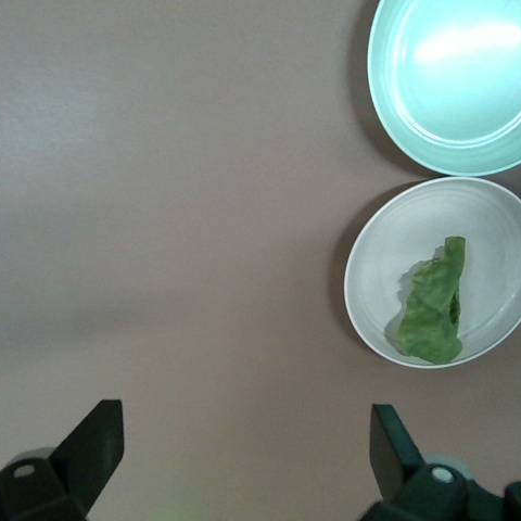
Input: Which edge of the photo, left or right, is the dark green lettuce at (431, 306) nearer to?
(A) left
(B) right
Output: B
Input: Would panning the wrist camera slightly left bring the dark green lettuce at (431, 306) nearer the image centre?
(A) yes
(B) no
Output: B
